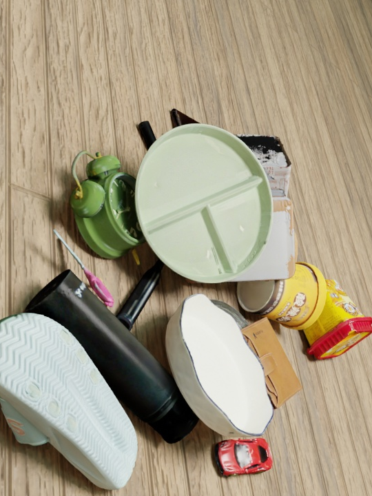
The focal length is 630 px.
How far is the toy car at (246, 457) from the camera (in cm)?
88.1
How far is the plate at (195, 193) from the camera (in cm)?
90.5
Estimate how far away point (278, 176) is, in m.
0.95
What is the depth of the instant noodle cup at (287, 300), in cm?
107.5
